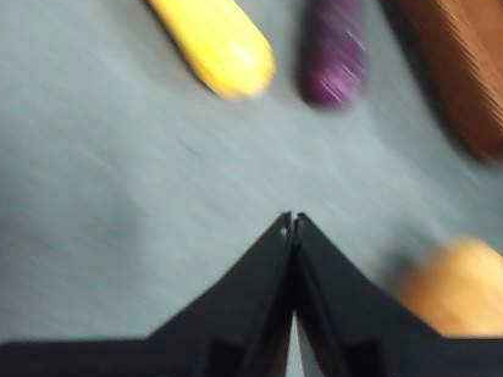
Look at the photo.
Question: To get the dark purple eggplant to the horizontal middle of the wrist-camera image, which way does it need to be moved sideways?
Answer: Left

Question: Is the yellow vegetable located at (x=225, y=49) located right or left of the gripper in the camera view?
Answer: Left

